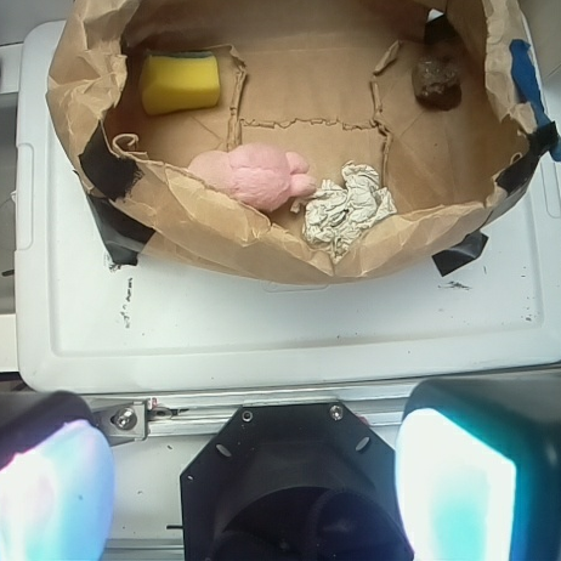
- Give me the range from the camera to the sponge.
A. 67.2 centimetres
B. 17.4 centimetres
C. 27.3 centimetres
D. 42.8 centimetres
- C
- The sponge — how long is it?
A. 5.5 centimetres
B. 2.5 centimetres
- A
- Give the depth of the plush toy relative to the camera.
A. 97.7 centimetres
B. 48.7 centimetres
C. 195.7 centimetres
D. 24.3 centimetres
- D
- teleop here, will the sponge fit between the pads at 2.1 centimetres open?
A. Yes
B. No
- B
